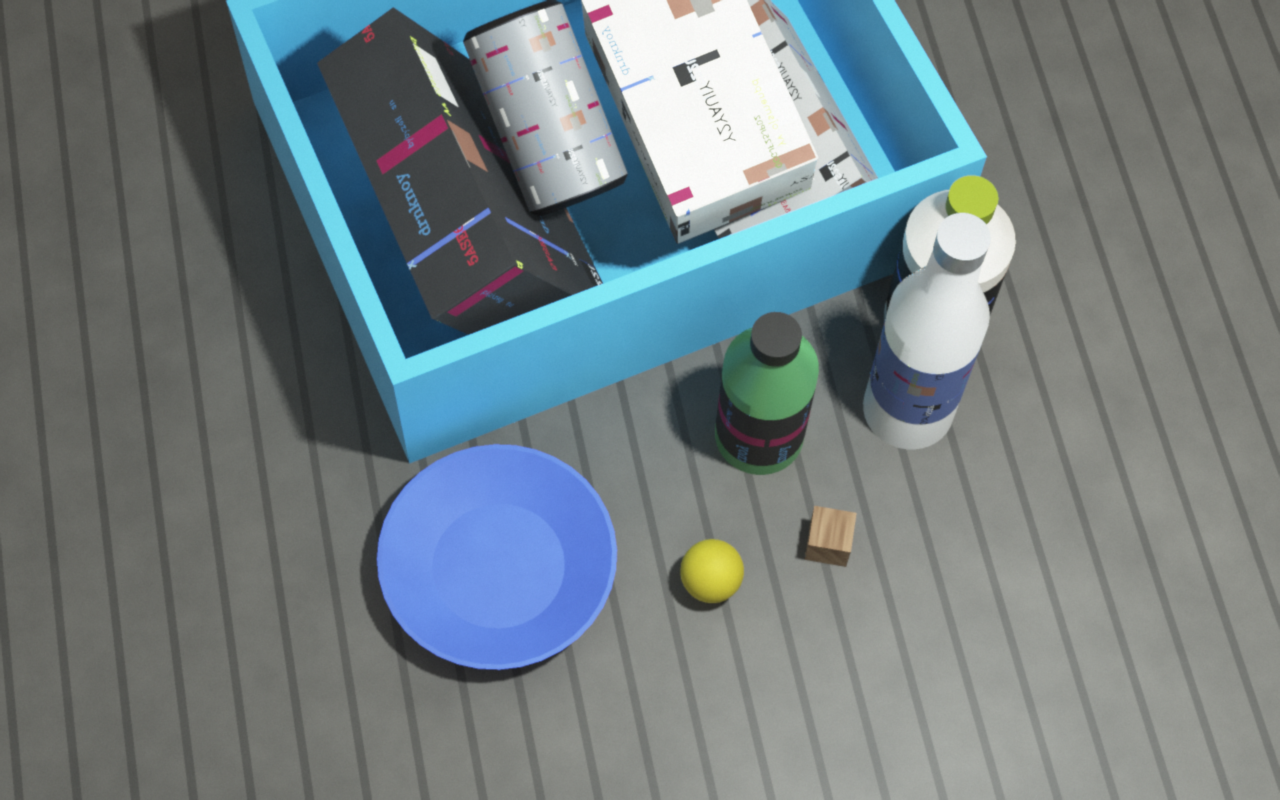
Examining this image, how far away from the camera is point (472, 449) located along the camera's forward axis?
1344 mm

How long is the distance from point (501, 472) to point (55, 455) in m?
0.29

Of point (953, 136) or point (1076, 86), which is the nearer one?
point (953, 136)

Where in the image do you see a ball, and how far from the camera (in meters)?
(712,571), 1.297 meters

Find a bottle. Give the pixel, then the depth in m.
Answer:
[766,395], 1.268 m

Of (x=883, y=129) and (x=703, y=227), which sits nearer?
(x=703, y=227)

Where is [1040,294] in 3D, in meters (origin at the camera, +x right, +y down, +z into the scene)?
(0.271, -0.071, 1.425)

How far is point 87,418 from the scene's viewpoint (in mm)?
1374

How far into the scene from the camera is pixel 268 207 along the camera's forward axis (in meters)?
1.44

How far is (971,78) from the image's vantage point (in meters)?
1.50

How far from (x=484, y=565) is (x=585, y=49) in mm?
395

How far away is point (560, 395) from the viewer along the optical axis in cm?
137.2

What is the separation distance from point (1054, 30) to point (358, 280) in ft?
1.83

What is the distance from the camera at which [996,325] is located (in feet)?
4.64

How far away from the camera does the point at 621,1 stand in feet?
4.29

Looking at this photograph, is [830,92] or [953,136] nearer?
[953,136]

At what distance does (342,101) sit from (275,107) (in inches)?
1.81

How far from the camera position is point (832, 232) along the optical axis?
4.367ft

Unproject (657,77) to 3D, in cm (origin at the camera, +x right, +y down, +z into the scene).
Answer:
(1.1, -19.9, 130.0)
